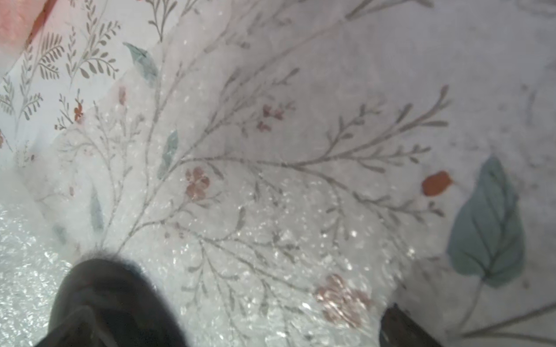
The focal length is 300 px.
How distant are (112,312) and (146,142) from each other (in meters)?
0.091

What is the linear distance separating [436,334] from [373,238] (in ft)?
0.102

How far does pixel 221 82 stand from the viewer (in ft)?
0.410

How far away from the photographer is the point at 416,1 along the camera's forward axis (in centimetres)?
9.1

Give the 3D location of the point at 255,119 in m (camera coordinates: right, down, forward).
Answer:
(-0.010, -0.021, 0.120)

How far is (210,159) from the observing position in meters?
0.132

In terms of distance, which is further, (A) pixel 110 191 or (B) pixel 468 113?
(A) pixel 110 191

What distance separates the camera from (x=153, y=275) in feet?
0.524

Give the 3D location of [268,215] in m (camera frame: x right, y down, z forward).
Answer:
(-0.005, 0.016, 0.122)

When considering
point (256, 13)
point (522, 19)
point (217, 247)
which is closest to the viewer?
point (522, 19)

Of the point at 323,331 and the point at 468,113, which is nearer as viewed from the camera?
the point at 468,113

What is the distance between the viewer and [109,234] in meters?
0.175

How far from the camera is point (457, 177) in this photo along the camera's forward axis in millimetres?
93

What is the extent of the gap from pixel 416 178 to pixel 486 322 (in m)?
0.042

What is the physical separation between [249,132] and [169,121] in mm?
48

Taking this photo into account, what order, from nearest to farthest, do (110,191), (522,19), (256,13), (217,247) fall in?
1. (522,19)
2. (256,13)
3. (217,247)
4. (110,191)

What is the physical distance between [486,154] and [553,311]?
0.132 feet

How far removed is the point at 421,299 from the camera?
0.101 meters

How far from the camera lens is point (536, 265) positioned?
0.088m

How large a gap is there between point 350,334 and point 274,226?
44 millimetres

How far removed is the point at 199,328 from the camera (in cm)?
14.8

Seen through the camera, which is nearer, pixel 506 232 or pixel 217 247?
pixel 506 232

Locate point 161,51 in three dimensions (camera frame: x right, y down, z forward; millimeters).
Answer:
(-59, -57, 139)
